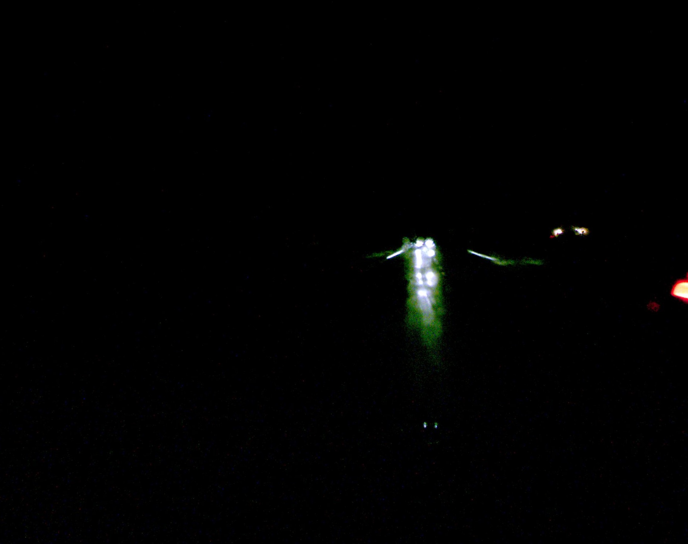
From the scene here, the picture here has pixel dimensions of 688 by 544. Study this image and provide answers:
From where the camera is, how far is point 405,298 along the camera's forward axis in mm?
9628

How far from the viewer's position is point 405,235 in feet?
237

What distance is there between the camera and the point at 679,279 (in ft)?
9.48

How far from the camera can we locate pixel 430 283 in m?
12.5

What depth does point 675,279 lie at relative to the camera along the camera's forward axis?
295 cm

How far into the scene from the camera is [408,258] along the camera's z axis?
2858 cm

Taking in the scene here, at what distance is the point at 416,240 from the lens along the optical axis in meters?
75.0

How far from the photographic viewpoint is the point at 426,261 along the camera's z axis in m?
24.5

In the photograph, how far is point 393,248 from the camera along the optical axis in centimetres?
4691
